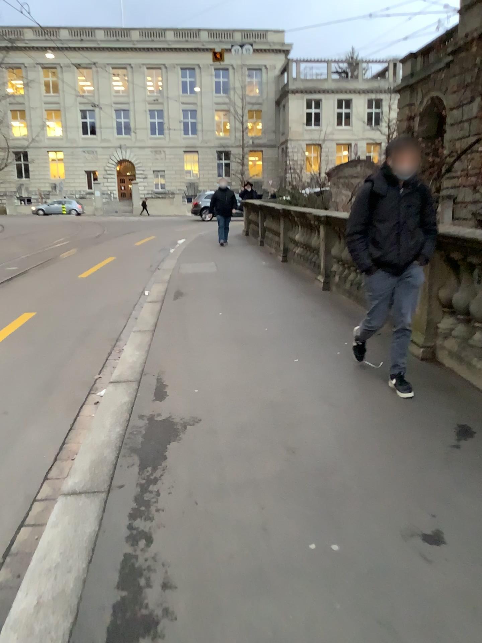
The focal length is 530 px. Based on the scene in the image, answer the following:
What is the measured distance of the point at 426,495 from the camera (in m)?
2.49

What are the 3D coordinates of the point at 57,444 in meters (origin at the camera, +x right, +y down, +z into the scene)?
(-1.15, 0.82, 3.36)

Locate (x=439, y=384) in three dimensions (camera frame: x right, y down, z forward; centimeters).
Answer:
(144, 50, 383)

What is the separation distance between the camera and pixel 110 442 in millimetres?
3186

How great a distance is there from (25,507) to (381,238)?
2.67 meters

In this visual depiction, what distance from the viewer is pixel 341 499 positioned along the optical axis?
249 centimetres

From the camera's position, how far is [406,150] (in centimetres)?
354

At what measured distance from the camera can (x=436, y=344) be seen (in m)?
4.34

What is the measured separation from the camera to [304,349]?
4.73 meters

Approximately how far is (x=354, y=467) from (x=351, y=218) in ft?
5.69

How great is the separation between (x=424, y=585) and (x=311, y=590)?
417 millimetres

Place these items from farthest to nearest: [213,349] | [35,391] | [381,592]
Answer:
1. [213,349]
2. [35,391]
3. [381,592]

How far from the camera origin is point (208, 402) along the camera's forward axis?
12.2 ft

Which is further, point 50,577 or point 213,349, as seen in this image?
point 213,349

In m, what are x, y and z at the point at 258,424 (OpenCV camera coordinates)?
(0.12, 0.69, 3.32)

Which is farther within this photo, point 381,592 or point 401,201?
point 401,201

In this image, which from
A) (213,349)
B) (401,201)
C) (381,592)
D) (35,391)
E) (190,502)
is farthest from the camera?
(213,349)

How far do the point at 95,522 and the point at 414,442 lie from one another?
5.75 feet

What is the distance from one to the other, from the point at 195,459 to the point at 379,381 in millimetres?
1640

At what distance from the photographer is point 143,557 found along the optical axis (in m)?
2.16

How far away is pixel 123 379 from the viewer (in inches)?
169

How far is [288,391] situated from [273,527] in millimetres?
1563
